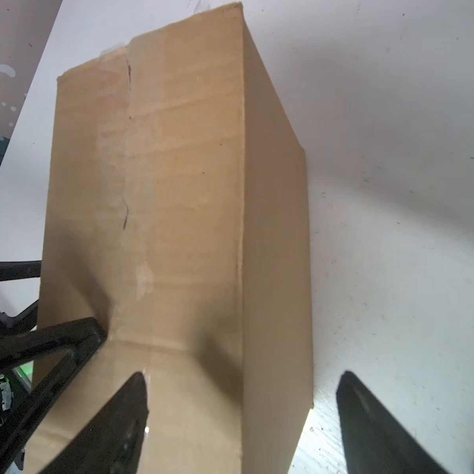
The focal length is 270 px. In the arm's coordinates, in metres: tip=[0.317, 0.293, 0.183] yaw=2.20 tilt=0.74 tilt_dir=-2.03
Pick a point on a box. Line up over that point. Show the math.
Box: pixel (175, 254)
Going straight down, the gripper lands at: (256, 370)
Offset right in the picture ≈ -0.038 m
Offset up in the picture ≈ 0.046 m
Picture right, in the arm's axes = (cos(yaw), sin(yaw)) = (cos(2.20), sin(2.20)) = (-0.589, 0.808)
Picture up, in the arm's axes = (-sin(yaw), cos(yaw)) = (-0.808, -0.589)
Move = offset right × picture right + offset up × picture up = -0.038 × (-0.589, 0.808) + 0.046 × (-0.808, -0.589) = (-0.015, -0.058) m
Target = tip + move = (0.317, 0.293) + (-0.015, -0.058) = (0.302, 0.235) m
Distance to move = √((-0.015)² + (-0.058)²) = 0.060 m
Lined up already (within 0.02 m)? 0.060 ≥ 0.02, so no
